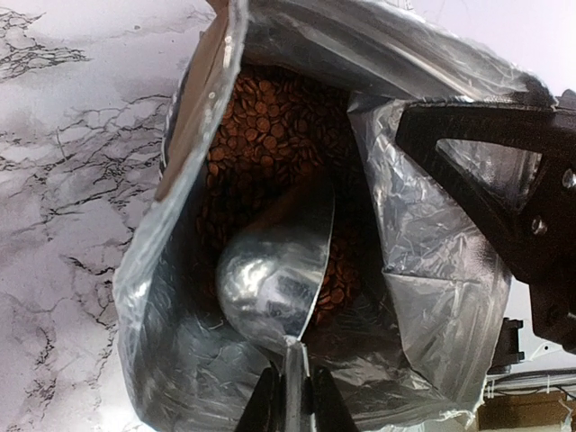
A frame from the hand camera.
From the viewpoint of this photo, point (x=170, y=62) is 204 mm away.
Looking through the camera, point (x=505, y=341) is about 345 mm away.
Given point (x=183, y=28) and point (x=111, y=57), the farther one from the lens is point (x=183, y=28).
